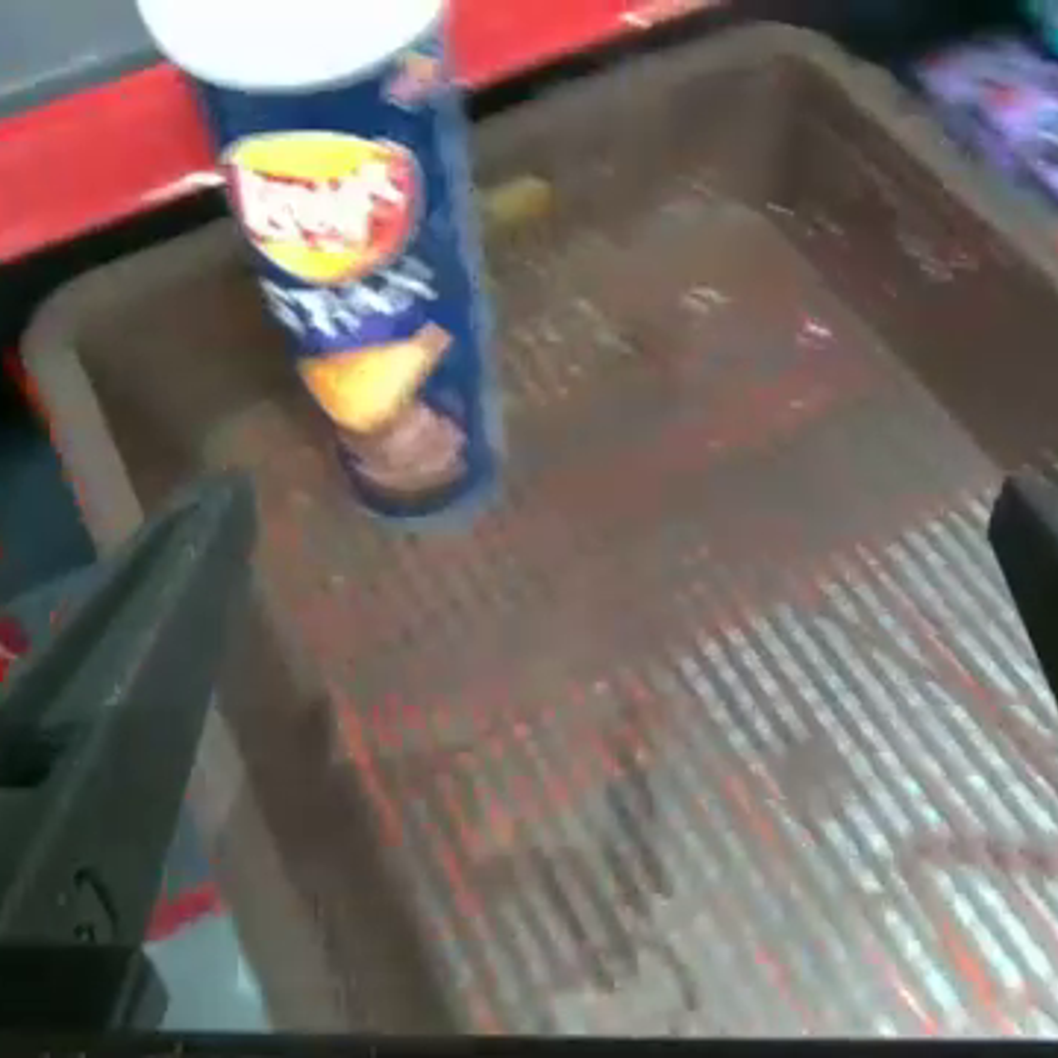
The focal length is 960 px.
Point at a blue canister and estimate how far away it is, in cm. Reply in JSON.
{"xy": [327, 92], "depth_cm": 23.9}
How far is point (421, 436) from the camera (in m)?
0.37
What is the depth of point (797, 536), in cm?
41.7
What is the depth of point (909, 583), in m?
0.41
